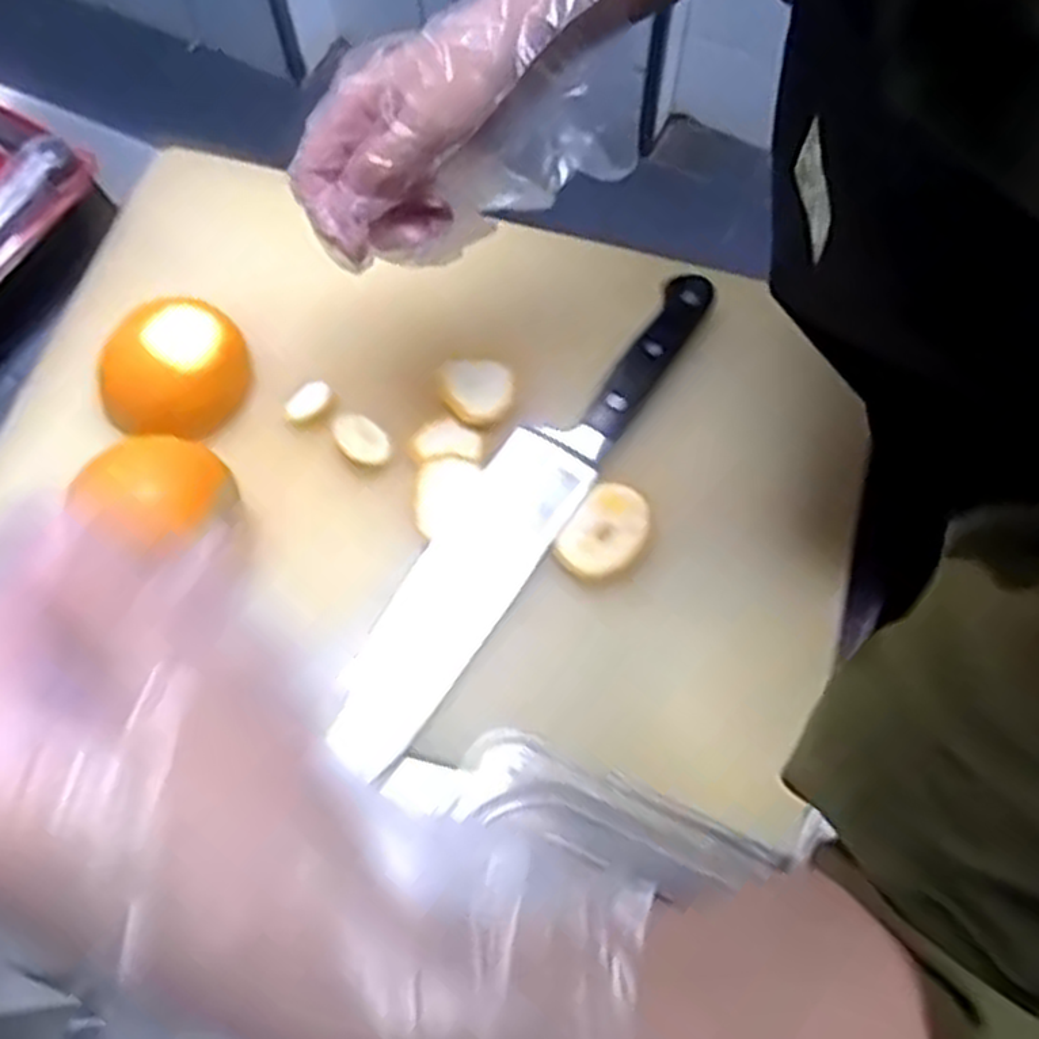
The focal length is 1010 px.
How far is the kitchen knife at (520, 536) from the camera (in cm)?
53.8
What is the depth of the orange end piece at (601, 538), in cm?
52.6
